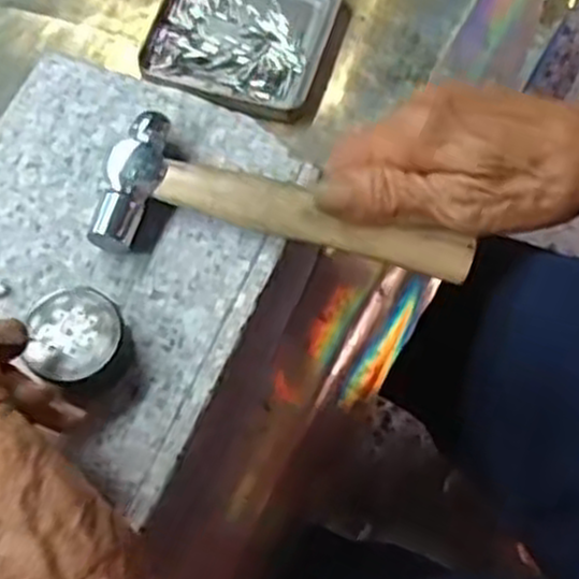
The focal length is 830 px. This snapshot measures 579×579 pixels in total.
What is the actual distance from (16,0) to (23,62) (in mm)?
49

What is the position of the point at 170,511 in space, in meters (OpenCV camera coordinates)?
(-0.068, 0.127, 0.469)

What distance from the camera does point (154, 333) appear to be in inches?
13.04

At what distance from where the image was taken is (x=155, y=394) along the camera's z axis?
320mm

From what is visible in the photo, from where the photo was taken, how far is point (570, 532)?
16.75 inches

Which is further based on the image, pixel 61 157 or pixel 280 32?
pixel 280 32

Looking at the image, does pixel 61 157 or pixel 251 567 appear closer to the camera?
pixel 61 157

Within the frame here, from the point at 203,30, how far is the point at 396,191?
231 millimetres

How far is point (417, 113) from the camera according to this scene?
307 millimetres

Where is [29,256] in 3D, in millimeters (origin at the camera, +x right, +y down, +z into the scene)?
(-106, -13, 347)

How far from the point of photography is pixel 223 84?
0.48 metres

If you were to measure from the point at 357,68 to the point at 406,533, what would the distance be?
58.5 cm

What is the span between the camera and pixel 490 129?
29.9 cm

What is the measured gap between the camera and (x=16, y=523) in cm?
23.6

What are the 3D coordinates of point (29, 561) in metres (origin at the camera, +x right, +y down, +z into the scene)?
(-0.073, 0.077, 0.234)

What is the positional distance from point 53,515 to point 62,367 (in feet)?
0.25

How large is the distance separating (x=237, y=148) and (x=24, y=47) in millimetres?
194

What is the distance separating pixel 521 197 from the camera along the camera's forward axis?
29.5 centimetres

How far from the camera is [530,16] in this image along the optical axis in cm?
50.4

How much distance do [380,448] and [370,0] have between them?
541 millimetres
